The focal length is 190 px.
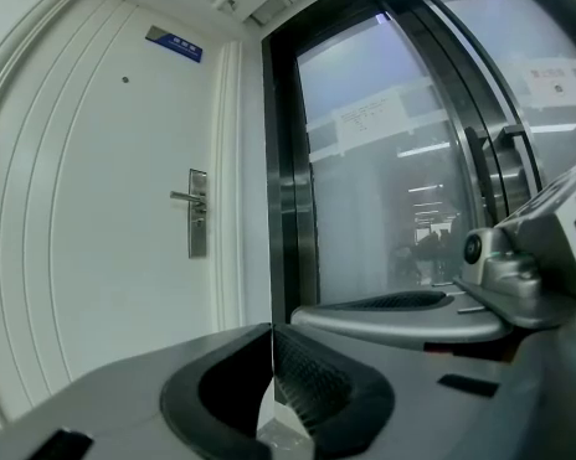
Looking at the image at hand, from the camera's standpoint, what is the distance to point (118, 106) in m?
0.406

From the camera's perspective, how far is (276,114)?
921 millimetres

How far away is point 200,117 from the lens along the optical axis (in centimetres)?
66.6

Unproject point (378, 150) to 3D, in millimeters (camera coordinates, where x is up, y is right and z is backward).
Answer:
(334, 383, -726)

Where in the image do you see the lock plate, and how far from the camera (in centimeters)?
(198, 212), 62.4 centimeters

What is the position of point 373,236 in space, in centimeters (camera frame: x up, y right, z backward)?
(-2.4, 34.5, -73.0)

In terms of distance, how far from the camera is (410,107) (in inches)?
25.10

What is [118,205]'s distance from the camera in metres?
0.420

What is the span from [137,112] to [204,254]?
565mm

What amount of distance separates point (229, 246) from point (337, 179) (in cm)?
55.7

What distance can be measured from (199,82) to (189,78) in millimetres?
51

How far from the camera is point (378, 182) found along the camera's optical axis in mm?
726

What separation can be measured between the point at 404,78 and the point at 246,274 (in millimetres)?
1115

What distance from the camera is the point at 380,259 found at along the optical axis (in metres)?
0.708

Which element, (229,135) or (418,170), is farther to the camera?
(229,135)

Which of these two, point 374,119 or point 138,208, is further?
point 374,119

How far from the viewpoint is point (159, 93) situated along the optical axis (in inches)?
20.49
